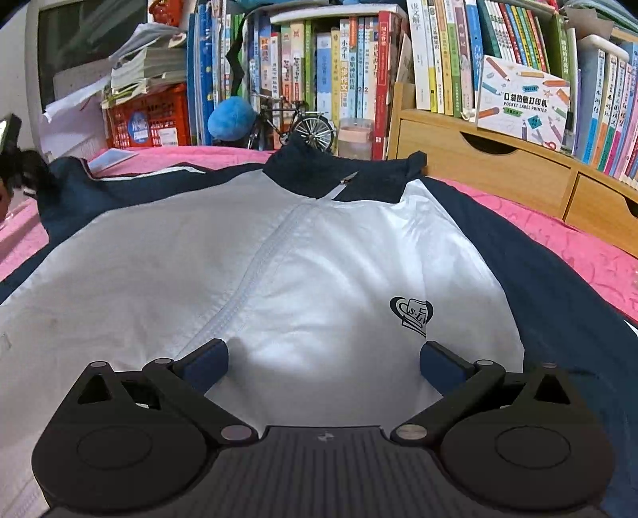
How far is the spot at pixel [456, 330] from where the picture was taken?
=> 156 mm.
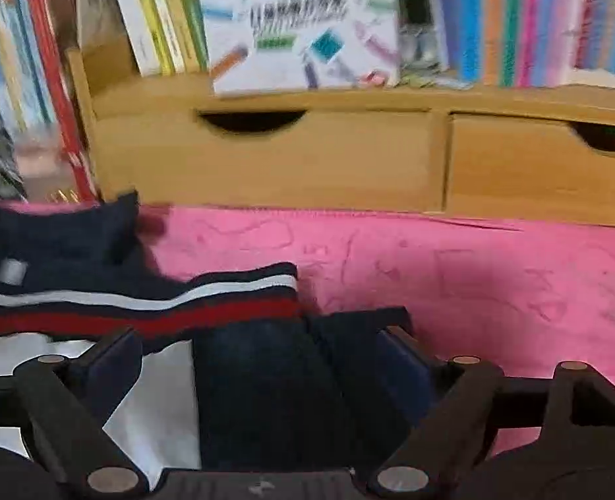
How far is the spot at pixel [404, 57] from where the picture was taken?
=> 292 mm.
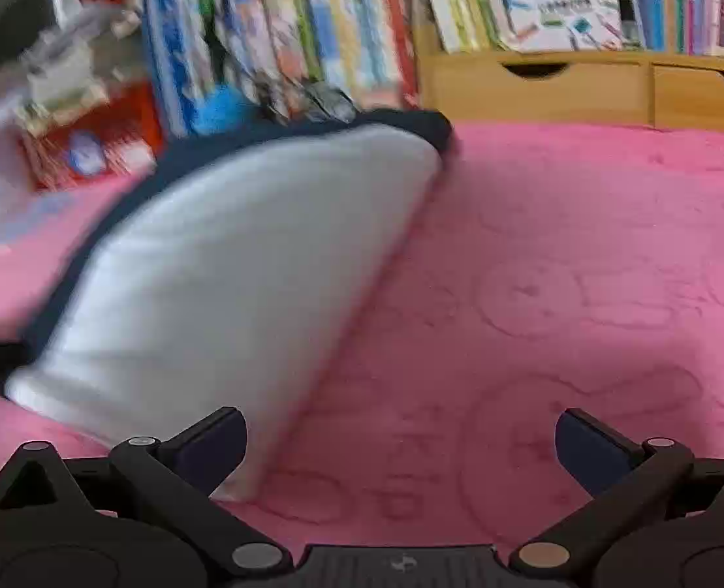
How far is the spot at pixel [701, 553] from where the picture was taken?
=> 46 mm.
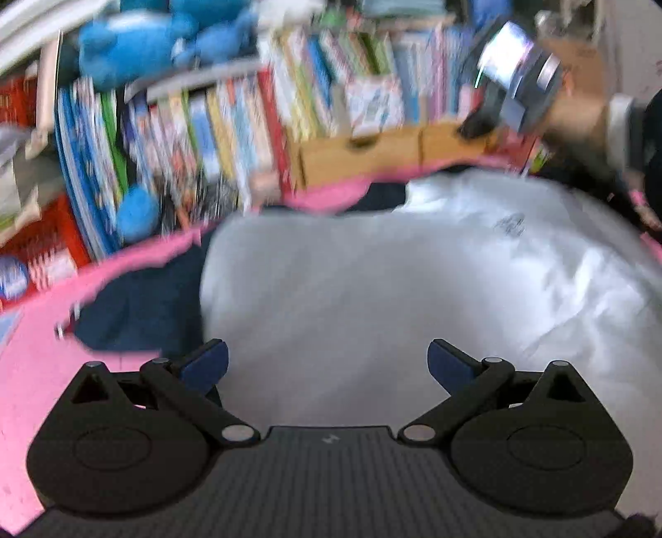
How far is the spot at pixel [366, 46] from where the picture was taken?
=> 488 mm.
